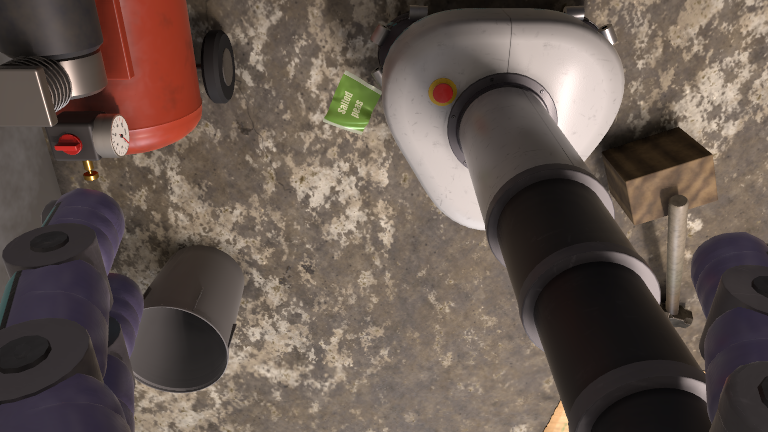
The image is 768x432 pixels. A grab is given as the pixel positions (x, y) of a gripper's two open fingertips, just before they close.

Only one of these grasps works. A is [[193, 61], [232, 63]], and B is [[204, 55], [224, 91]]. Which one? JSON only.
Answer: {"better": "A", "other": "too_narrow"}

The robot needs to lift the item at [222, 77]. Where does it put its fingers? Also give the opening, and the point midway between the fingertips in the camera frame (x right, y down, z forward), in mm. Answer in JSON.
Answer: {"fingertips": [[192, 64], [233, 62]], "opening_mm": 77, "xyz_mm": [-322, -287, 1117]}

